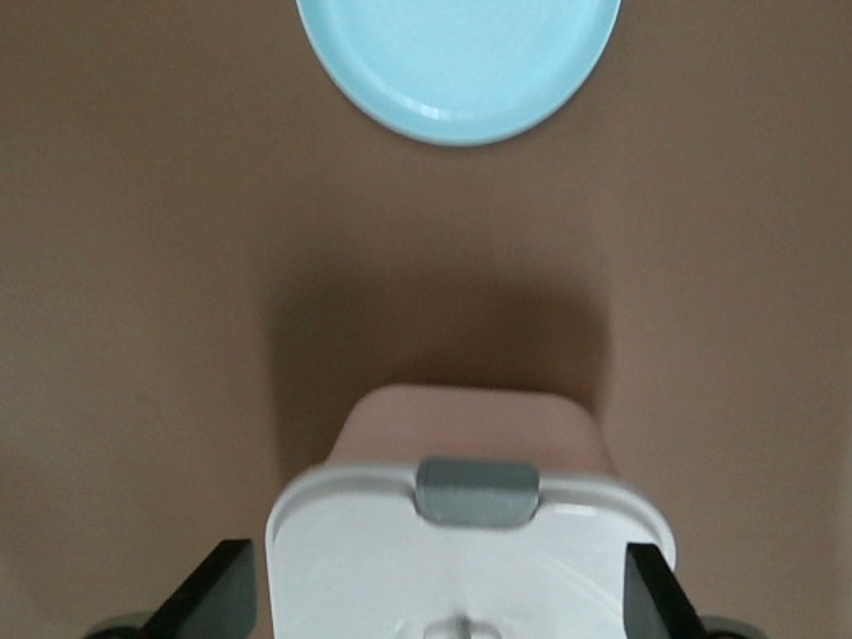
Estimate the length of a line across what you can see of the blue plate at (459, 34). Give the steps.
Actual size ≈ 17.1 cm
Edge pixels: (312, 46), (605, 46)
Size in pixels = 605 - 312 = 293 px
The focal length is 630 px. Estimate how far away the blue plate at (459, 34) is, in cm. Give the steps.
Distance = focal length * actual size / size in pixels = 630 * 17.1 / 293 = 36.8 cm
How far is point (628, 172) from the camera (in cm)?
41.0
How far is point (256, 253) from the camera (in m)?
0.438
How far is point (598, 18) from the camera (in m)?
0.360
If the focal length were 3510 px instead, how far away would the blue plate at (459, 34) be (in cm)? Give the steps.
Distance = focal length * actual size / size in pixels = 3510 * 17.1 / 293 = 204.8 cm
